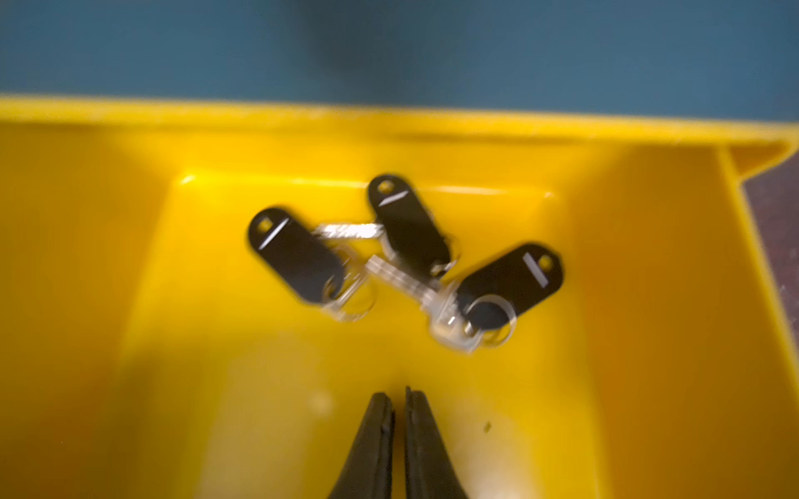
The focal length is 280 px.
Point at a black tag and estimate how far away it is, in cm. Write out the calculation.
Location: (284, 243)
Opposite edges: (255, 215), (337, 294)
Apparent size = sqrt((337 - 255)**2 + (294 - 215)**2) = 114 px
Physical size ~ 4.9 cm
Depth = focal length * physical size / apparent size = 280 * 4.9 / 114 = 12.0 cm
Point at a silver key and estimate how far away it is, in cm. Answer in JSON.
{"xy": [453, 333], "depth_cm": 10.9}
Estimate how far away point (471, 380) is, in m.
0.106
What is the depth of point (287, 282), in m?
0.113
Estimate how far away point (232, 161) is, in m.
0.121
